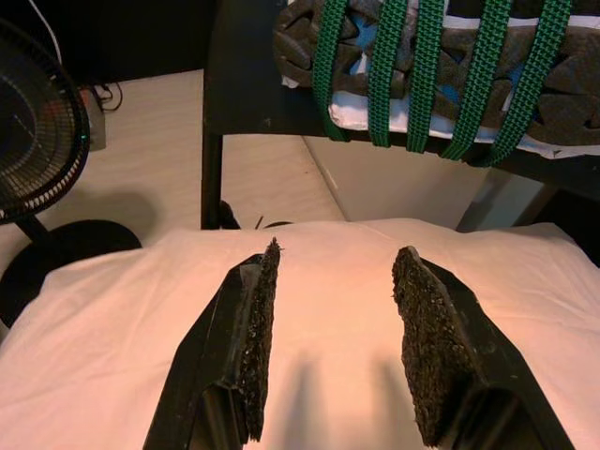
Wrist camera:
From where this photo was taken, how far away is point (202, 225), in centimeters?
42.4
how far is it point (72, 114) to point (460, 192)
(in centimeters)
64.9
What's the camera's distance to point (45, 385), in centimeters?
25.1
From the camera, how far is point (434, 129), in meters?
0.283
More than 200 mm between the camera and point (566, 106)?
yep
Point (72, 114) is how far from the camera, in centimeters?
64.4
